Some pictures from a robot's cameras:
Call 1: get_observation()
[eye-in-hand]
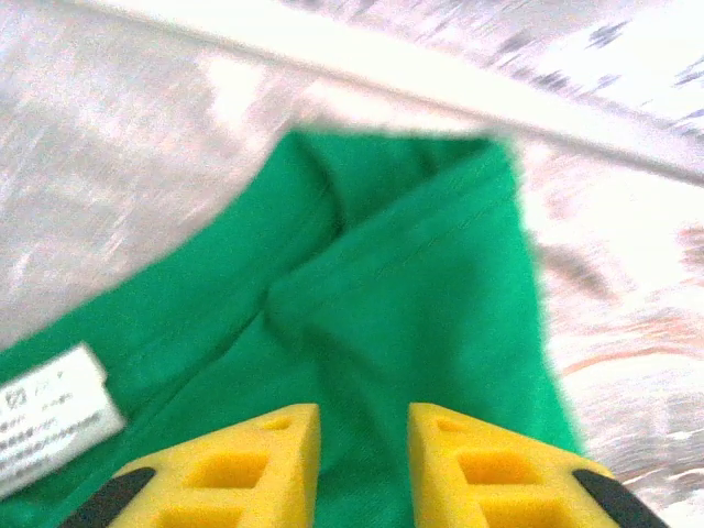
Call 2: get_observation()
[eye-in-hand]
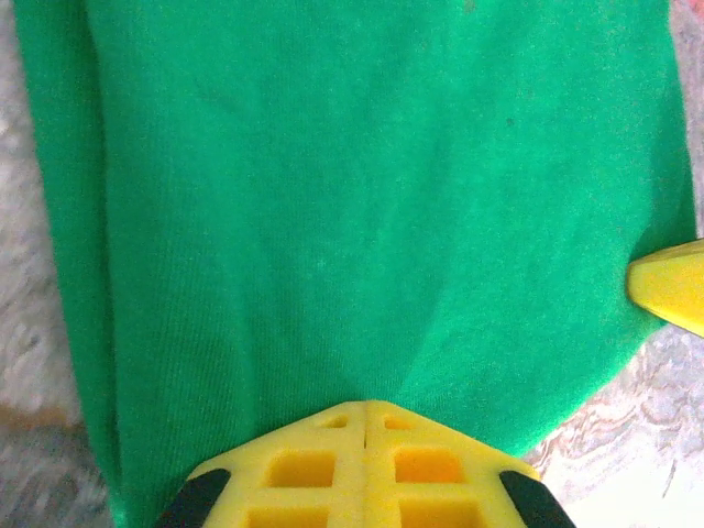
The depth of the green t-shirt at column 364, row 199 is 10.4 centimetres.
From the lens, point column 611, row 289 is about 17.7 centimetres away.
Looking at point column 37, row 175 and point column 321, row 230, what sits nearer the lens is point column 37, row 175.
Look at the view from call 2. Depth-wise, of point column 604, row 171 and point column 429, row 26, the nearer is point column 429, row 26.
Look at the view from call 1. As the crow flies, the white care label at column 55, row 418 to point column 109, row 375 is 1.4 centimetres.
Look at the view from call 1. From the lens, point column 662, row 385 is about 17.1 centimetres away.
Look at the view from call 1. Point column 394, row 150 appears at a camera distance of 13.6 centimetres.
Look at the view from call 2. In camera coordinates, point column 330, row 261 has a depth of 9.8 centimetres.
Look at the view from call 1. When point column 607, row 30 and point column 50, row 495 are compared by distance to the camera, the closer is point column 50, row 495.
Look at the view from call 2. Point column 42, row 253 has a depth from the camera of 6.7 centimetres.
